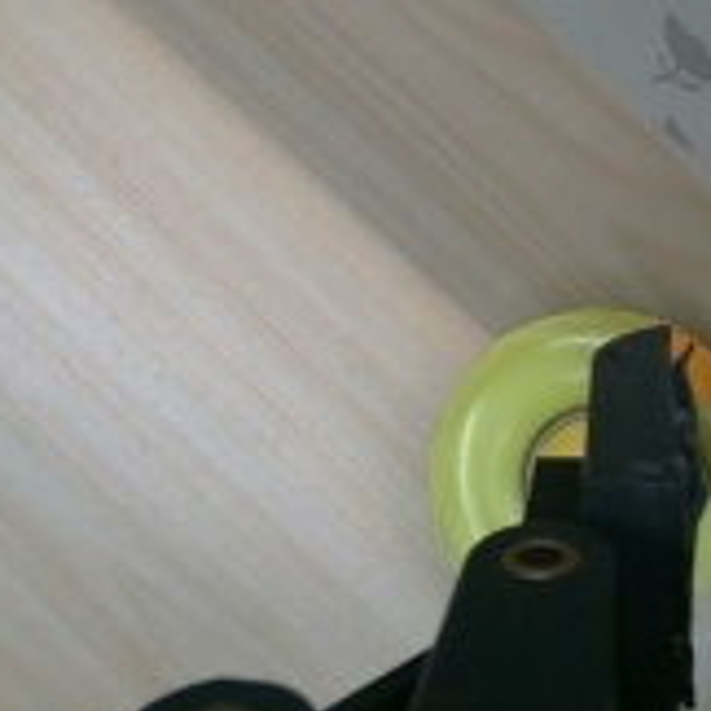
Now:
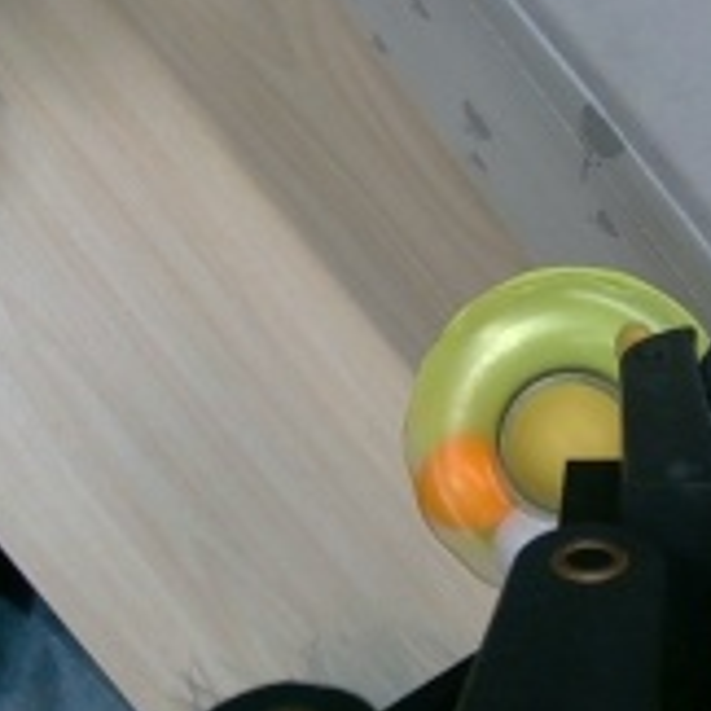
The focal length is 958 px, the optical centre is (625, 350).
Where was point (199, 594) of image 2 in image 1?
[133, 647]
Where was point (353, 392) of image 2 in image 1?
[315, 303]
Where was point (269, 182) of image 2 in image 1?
out of view
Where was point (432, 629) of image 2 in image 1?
hidden
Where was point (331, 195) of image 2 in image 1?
out of view
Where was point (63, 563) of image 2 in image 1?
out of view
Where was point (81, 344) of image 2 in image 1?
out of view
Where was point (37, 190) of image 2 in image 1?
out of view
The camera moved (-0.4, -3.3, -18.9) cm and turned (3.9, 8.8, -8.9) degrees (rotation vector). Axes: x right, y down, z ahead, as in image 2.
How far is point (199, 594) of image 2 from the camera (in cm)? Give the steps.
Same point in image 1: (133, 647)
Lens distortion: small
Corrected for the turn = (133, 647) rotated by (-3.9, -8.8, 8.9) degrees = (-137, 652)
Shift in x = -137 - 199 = -336 px
Pixels from centre = -137 - 625 = -762 px
Depth = (focal length * move right - pixels from centre * move ahead) / shift = (958 * (-0.4) - (-762) * (-18.9)) / (-336) = (-383.2 - 14401.8) / (-336) = -14785 / (-336) = 44.0 cm
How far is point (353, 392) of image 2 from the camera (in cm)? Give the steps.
Same point in image 1: (315, 303)
Lens distortion: small
Corrected for the turn = (315, 303) rotated by (-3.9, -8.8, 8.9) degrees = (151, 305)
Shift in x = 151 - 353 = -202 px
Pixels from centre = 151 - 625 = -474 px
Depth = (focal length * move right - pixels from centre * move ahead) / shift = (958 * (-0.4) - (-474) * (-18.9)) / (-202) = (-383.2 - 8958.6) / (-202) = -9341.8 / (-202) = 46.2 cm
